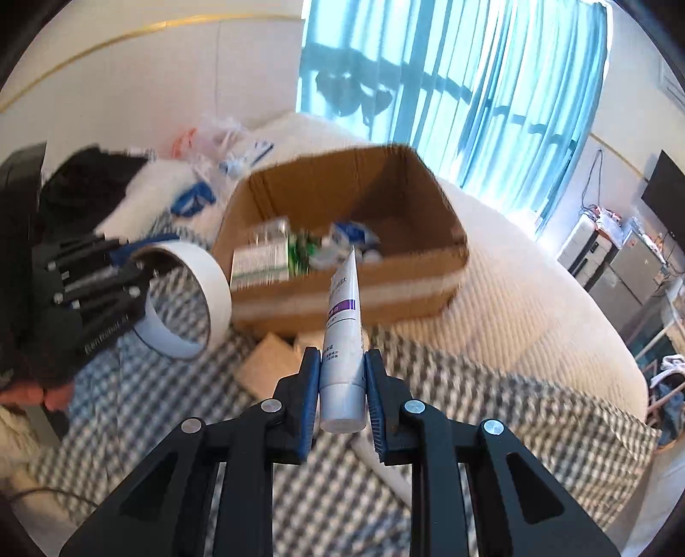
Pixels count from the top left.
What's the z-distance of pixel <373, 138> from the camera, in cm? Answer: 119.6 cm
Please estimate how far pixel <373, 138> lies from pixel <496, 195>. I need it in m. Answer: 1.263 m
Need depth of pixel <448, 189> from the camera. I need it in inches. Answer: 22.0 in
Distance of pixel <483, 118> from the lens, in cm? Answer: 156.8 cm
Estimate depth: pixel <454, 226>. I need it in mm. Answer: 235 mm
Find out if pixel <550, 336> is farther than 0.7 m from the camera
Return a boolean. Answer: false
